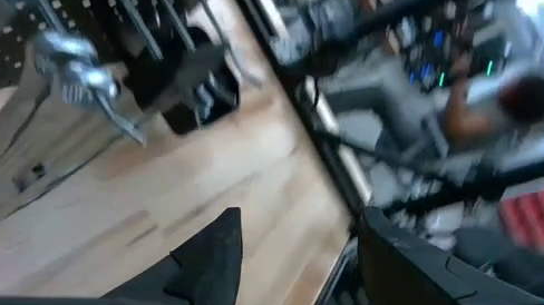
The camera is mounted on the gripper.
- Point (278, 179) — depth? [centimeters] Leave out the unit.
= 63.2
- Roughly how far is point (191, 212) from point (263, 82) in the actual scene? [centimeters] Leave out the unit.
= 35.8
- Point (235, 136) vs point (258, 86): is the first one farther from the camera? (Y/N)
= N
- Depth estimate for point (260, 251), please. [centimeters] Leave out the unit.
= 52.3
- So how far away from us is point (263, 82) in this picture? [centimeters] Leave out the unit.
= 72.5
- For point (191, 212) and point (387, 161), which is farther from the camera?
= point (387, 161)
